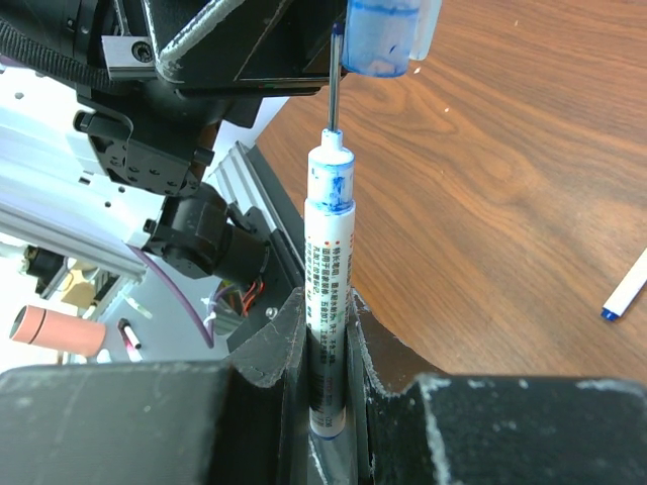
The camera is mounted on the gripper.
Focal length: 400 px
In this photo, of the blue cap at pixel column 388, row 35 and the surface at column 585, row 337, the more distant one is the surface at column 585, row 337.
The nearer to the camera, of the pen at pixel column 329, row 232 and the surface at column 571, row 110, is the pen at pixel column 329, row 232.
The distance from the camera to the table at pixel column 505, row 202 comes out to 31.4 centimetres.
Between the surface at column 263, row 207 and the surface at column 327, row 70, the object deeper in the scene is the surface at column 263, row 207.
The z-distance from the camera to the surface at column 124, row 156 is 24.0 centimetres.
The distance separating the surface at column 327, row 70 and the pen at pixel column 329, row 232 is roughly 6.3 centimetres.
